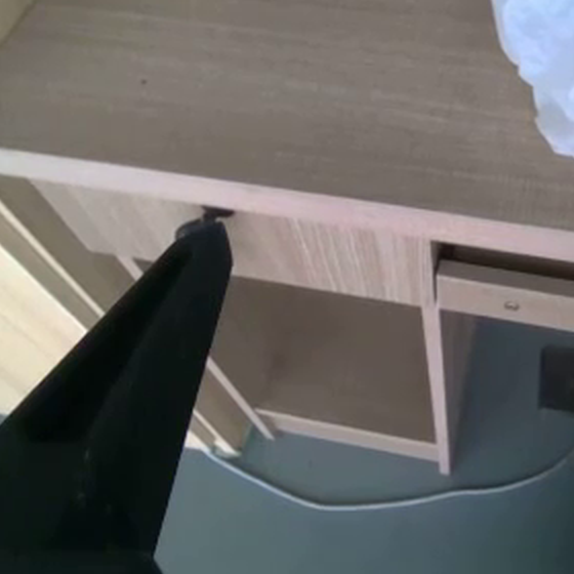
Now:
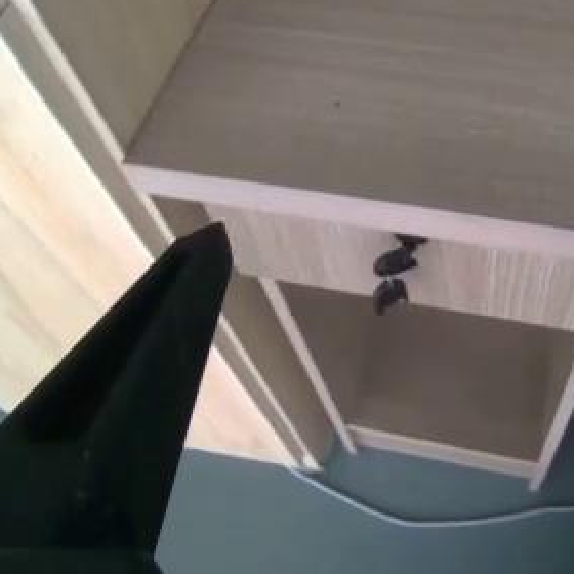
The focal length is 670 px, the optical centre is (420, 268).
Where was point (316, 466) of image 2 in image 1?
[232, 451]
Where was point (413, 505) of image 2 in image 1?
[325, 488]
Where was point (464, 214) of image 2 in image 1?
[239, 183]
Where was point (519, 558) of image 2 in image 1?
[426, 539]
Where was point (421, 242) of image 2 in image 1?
[227, 214]
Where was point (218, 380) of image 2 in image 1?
hidden
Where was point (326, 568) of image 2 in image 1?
[238, 550]
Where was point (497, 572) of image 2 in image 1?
[403, 553]
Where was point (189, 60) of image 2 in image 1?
[14, 42]
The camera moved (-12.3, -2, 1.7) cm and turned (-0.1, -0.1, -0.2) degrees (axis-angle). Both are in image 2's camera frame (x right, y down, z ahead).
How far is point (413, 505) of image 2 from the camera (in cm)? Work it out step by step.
Same point in image 1: (325, 488)
Lens distortion: small
Without the rotation = (325, 488) rotated by (0.1, 0.1, 0.2) degrees = (325, 486)
Shift in x = 325 - 413 = -88 px
Pixels from centre = 325 - 420 = -95 px
Depth = (focal length × move right - pixels from centre × move ahead) / shift = (670 × (-12.3) - (-95) × 1.7) / (-88) = (-8241 - (-161.5)) / (-88) = -8079.5 / (-88) = 91.8 cm
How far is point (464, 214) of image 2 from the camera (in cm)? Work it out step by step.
Same point in image 1: (239, 183)
Lens distortion: small
Without the rotation = (239, 183) rotated by (0.1, 0.1, 0.2) degrees = (241, 181)
Shift in x = 241 - 464 = -223 px
Pixels from centre = 241 - 420 = -179 px
Depth = (focal length × move right - pixels from centre × move ahead) / shift = (670 × (-12.3) - (-179) × 1.7) / (-223) = (-8241 - (-304.3)) / (-223) = -7936.7 / (-223) = 35.6 cm
